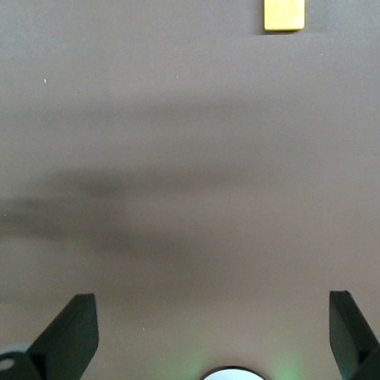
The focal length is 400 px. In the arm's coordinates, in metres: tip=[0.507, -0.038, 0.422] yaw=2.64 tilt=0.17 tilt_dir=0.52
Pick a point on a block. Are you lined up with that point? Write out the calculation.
Block: pixel (284, 9)
Spot straight below the gripper: (254, 120)
Gap right in the picture ≈ 0.040 m
Gap up in the picture ≈ 0.147 m
Picture right, in the arm's axes = (cos(yaw), sin(yaw)) = (cos(2.64), sin(2.64)) = (-0.877, 0.481)
Picture up, in the arm's axes = (-sin(yaw), cos(yaw)) = (-0.481, -0.877)
Move = gap right × picture right + gap up × picture up = 0.040 × (-0.877, 0.481) + 0.147 × (-0.481, -0.877) = (-0.106, -0.110) m
Target = tip + move = (0.507, -0.038) + (-0.106, -0.110) = (0.401, -0.148) m
Length of the move = √((-0.106)² + (-0.110)²) = 0.153 m
Lined up (within 0.02 m)? 0.153 ≥ 0.02, so no
